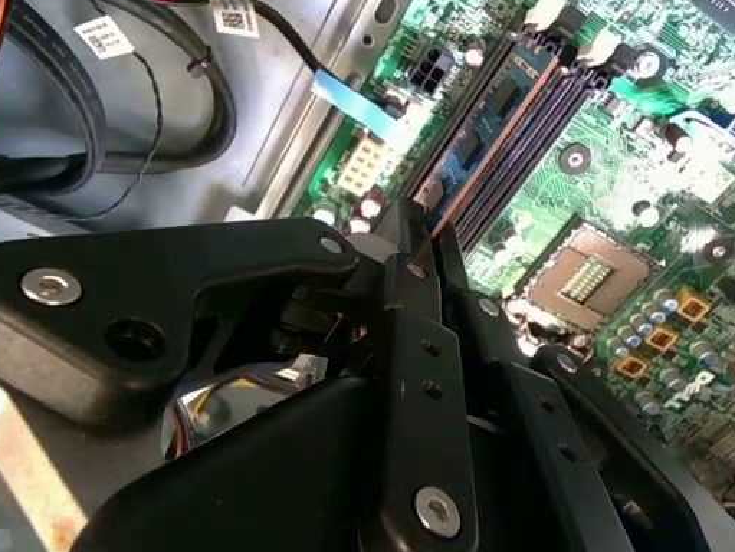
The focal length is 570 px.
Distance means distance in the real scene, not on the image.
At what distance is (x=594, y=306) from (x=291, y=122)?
145 mm

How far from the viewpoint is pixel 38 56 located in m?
0.17

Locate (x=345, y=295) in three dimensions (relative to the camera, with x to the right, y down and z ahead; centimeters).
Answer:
(-0.4, 0.4, 11.2)

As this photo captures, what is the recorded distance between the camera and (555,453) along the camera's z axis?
79 mm

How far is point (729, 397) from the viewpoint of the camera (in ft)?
0.86

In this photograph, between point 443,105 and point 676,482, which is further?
point 443,105

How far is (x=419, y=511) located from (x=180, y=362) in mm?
33

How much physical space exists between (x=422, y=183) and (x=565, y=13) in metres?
0.07

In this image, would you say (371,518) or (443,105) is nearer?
(371,518)

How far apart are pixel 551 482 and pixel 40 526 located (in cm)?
6.0

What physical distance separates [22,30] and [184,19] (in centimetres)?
4.9

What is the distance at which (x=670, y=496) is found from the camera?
0.09 meters

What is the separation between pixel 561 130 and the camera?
0.633 ft

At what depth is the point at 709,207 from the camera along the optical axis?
212 mm

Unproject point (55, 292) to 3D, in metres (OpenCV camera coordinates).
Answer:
(-0.037, 0.002, 0.069)

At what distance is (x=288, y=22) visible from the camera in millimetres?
194

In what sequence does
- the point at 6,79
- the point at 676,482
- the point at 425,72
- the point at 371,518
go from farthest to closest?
1. the point at 6,79
2. the point at 425,72
3. the point at 676,482
4. the point at 371,518

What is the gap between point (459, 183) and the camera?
0.16m

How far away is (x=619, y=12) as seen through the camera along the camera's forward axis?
17.6cm

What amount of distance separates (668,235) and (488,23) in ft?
0.36

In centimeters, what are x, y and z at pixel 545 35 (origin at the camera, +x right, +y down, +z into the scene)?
(5.6, -7.5, 17.1)

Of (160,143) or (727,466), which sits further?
(727,466)

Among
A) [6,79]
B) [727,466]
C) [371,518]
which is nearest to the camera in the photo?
[371,518]
